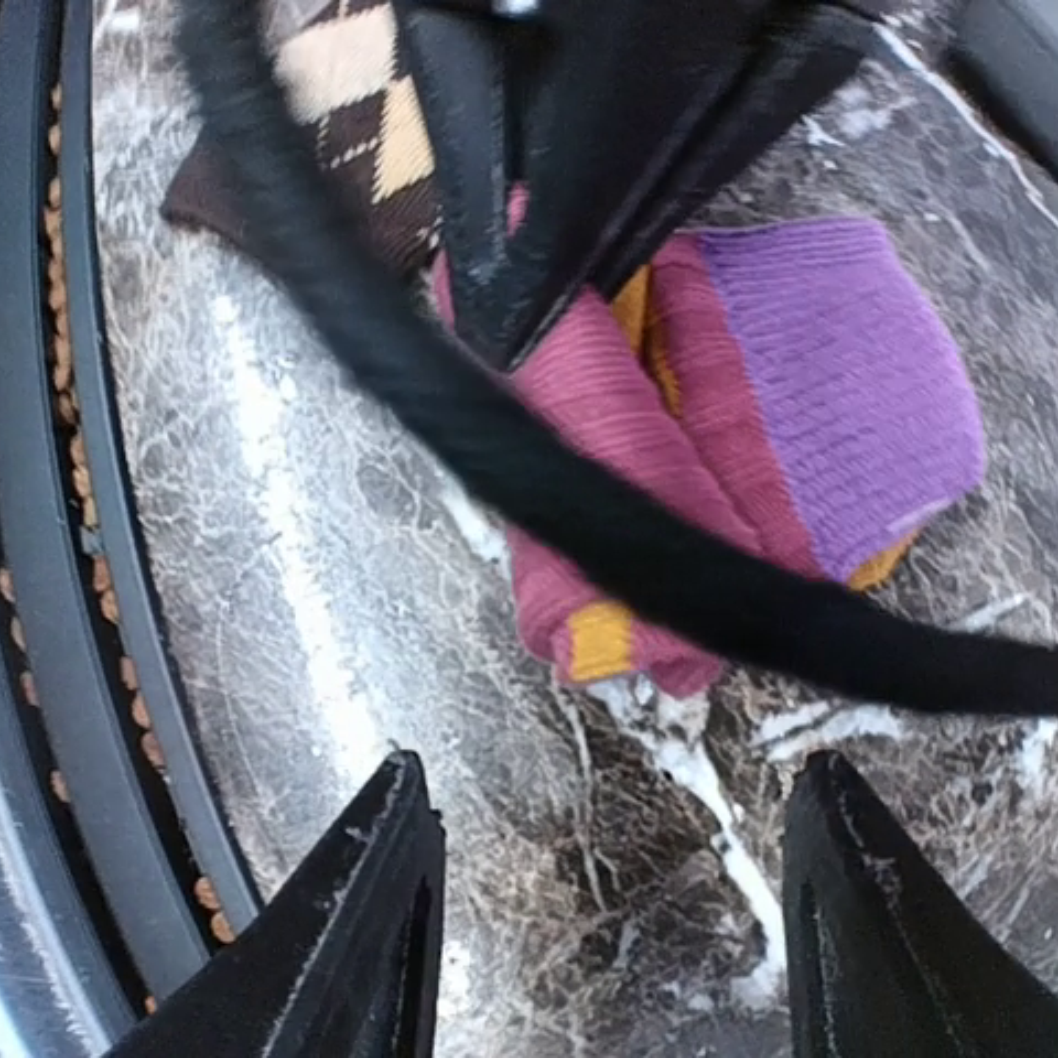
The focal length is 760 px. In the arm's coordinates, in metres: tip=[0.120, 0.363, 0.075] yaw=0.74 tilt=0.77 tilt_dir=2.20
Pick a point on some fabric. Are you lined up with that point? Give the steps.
Fabric: at (349, 82)
Spot straight below the gripper: (584, 736)
Error right in the picture ≈ -0.060 m
Error up in the picture ≈ 0.148 m
Picture right, in the arm's axes = (cos(yaw), sin(yaw)) = (cos(0.74), sin(0.74)) = (0.738, 0.674)
Picture up, in the arm's axes = (-sin(yaw), cos(yaw)) = (-0.674, 0.738)
Move = error right × picture right + error up × picture up = -0.060 × (0.738, 0.674) + 0.148 × (-0.674, 0.738) = (-0.144, 0.069) m
Goal = tip + move = (0.120, 0.363) + (-0.144, 0.069) = (-0.024, 0.432) m
Distance to move = √((-0.144)² + 0.069²) = 0.160 m
Lined up (within 0.02 m)? 0.160 ≥ 0.02, so no
